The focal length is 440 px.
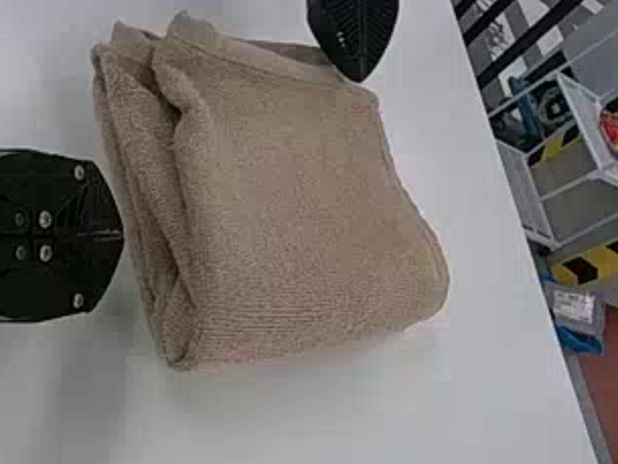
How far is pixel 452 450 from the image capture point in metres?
0.273

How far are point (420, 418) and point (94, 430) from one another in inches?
7.31

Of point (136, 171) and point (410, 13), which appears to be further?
point (410, 13)

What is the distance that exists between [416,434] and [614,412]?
6.759ft

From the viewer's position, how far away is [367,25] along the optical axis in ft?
0.925

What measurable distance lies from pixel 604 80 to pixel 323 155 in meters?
2.380

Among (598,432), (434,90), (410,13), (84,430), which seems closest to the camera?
(84,430)

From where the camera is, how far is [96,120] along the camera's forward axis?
23.9 cm

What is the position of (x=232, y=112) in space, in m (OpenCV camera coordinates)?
(-0.043, -0.066, 0.240)

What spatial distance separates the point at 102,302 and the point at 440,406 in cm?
21.3

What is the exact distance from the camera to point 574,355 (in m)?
1.898

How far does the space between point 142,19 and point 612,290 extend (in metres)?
2.365

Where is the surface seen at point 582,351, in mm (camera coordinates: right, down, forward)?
(1102, 485, 1876)

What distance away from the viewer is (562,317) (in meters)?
1.809

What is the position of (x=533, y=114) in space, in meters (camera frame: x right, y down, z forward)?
(1.176, -0.621, 2.421)

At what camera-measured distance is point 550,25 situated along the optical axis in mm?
1892

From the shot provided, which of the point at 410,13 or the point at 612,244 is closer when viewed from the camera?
the point at 410,13

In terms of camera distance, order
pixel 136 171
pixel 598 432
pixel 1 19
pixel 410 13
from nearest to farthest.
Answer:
pixel 136 171 < pixel 1 19 < pixel 410 13 < pixel 598 432

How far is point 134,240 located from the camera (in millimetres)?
211

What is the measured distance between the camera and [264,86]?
10.30 inches

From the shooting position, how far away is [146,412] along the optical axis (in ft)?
0.618

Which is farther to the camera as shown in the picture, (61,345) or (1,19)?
(1,19)

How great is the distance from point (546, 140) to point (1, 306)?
2544 millimetres
